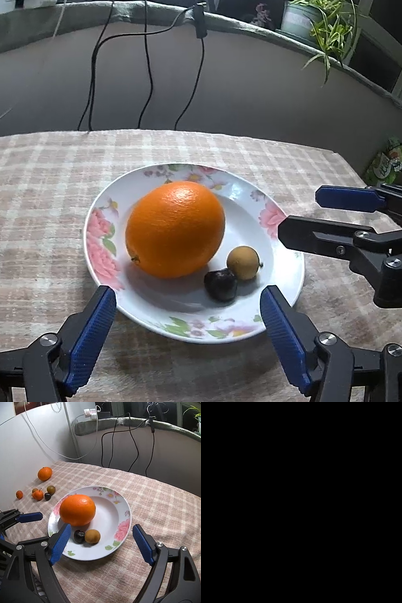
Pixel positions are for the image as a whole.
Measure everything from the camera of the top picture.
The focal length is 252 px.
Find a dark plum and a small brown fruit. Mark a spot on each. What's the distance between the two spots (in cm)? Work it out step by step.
Dark plum: pixel (220, 285), depth ≈ 17.7 cm
Small brown fruit: pixel (243, 262), depth ≈ 18.6 cm
Offset in the image plane ≈ 2.3 cm
Depth offset = 18.6 − 17.7 = 0.9 cm
Straight-line distance = √(offset in the image plane² + depth offset²) = √(2.3² + 0.9²) = 2.5 cm
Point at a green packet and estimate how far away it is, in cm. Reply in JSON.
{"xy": [389, 160], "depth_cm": 62.4}
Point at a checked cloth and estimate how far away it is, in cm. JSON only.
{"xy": [152, 381], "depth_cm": 13.9}
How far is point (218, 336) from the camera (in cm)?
13.9
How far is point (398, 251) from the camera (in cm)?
8.2
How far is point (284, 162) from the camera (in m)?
0.374
